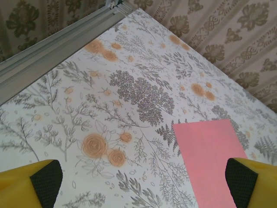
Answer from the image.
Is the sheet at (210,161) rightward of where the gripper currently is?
Yes.
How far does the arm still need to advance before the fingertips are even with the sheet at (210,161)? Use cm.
Around 19.6 cm forward.
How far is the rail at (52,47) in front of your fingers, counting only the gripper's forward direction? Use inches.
11.5 in.
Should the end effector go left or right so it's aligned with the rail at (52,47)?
Left, I think.
